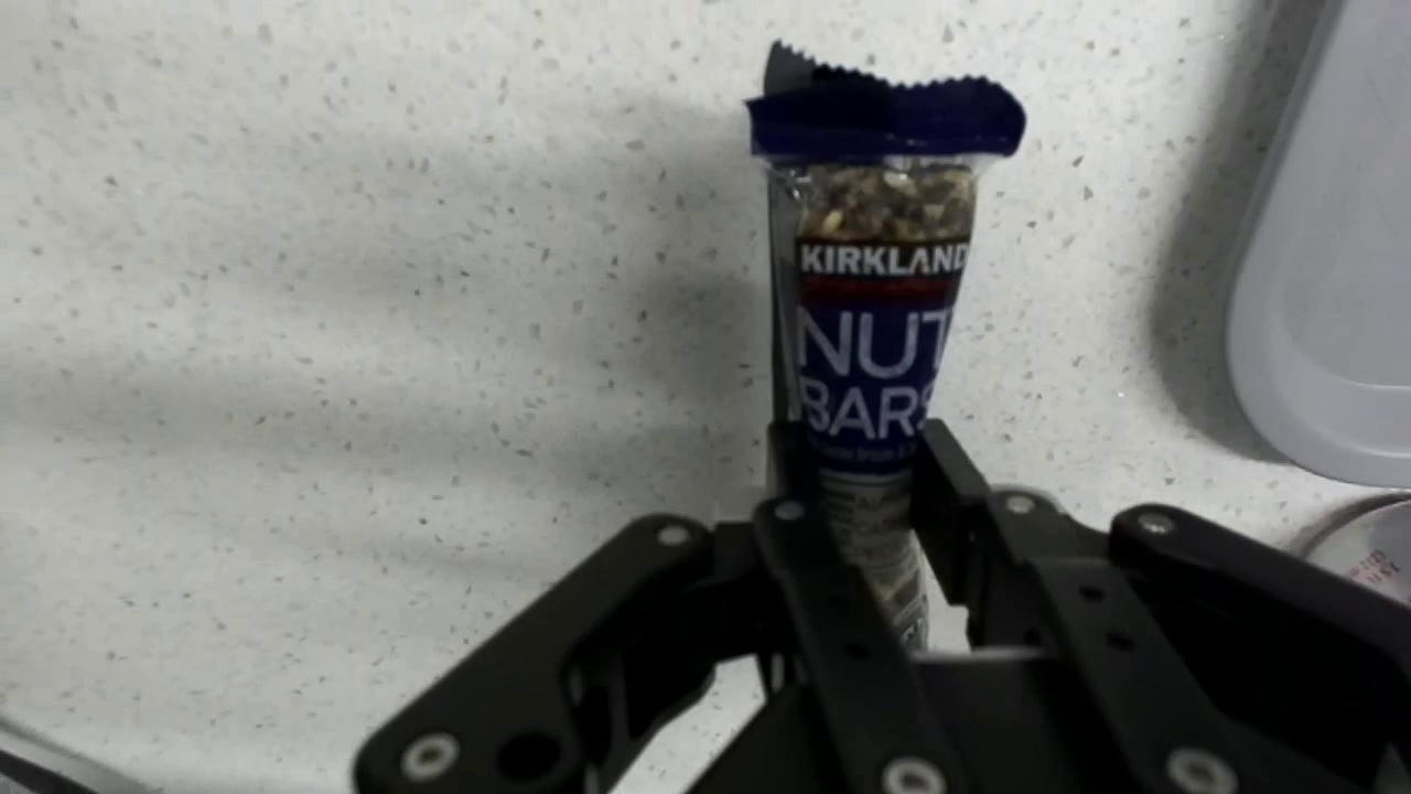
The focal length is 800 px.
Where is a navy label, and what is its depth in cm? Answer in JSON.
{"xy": [879, 288], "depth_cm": 13.2}
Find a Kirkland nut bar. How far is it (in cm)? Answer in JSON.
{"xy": [874, 147], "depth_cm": 12.3}
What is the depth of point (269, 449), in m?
0.220
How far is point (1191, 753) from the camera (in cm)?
7.1
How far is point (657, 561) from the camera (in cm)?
11.3
